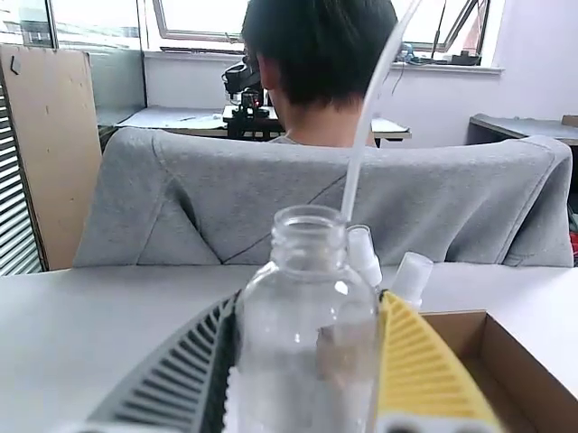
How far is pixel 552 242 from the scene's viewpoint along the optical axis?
0.51 metres

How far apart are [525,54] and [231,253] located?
2.35m

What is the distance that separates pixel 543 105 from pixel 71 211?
94.84 inches

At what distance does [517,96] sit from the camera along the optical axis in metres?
2.27

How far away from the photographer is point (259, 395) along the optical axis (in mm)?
133

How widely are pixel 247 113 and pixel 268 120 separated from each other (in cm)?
6.3

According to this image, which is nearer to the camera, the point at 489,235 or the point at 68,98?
the point at 489,235

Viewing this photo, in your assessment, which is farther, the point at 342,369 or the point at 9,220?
the point at 9,220

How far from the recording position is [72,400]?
32.3 centimetres

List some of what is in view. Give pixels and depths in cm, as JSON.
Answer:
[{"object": "bottle", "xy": [307, 342], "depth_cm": 12.5}, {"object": "cardboard box", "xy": [493, 356], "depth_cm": 35.0}]

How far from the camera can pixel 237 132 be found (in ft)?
3.69

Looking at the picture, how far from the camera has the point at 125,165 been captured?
14.41 inches

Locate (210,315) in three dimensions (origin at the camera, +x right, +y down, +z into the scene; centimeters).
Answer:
(-2.6, 3.2, 13.4)

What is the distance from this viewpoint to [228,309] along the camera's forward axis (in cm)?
13.8

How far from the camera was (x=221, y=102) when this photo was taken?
2.05 meters

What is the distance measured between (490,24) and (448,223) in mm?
2162

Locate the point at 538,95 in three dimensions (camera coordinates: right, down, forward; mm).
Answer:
(1376, -678, 2266)

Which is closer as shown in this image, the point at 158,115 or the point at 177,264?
the point at 177,264
